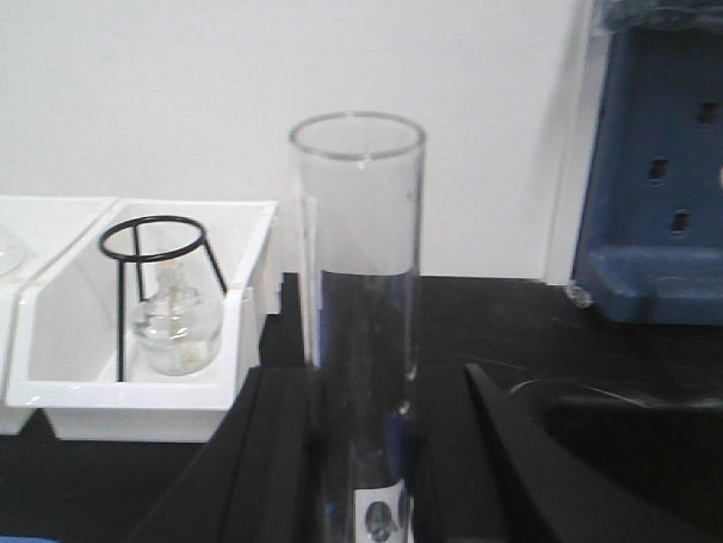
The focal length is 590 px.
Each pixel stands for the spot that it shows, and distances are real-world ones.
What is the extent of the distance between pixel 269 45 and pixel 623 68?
13.08 inches

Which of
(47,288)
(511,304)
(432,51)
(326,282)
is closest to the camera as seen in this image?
(326,282)

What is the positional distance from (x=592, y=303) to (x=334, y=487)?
1.792 ft

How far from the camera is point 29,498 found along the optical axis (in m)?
0.403

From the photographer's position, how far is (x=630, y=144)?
22.46 inches

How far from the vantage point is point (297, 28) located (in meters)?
0.559

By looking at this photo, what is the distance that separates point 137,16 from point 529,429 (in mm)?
590

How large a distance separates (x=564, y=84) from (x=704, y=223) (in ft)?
0.670

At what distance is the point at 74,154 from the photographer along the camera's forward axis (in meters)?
0.627

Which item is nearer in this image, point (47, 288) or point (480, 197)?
point (47, 288)

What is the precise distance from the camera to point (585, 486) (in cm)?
7.5

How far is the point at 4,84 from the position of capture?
23.40 inches

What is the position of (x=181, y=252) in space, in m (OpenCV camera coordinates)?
(-0.136, -0.014, 0.447)

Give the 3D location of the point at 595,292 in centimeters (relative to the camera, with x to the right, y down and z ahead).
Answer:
(23.2, 2.1, 58.8)

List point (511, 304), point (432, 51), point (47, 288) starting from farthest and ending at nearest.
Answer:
point (511, 304) → point (432, 51) → point (47, 288)

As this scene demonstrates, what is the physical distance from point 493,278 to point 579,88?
22.1 cm

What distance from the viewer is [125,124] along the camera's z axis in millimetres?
609

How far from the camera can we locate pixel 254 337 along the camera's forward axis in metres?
0.471

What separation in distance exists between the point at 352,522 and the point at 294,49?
535 millimetres

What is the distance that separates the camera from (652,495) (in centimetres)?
51.1

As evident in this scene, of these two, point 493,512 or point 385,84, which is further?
point 385,84

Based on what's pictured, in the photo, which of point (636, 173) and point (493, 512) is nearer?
point (493, 512)

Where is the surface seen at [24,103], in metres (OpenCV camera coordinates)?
(-0.344, -0.172, 0.603)
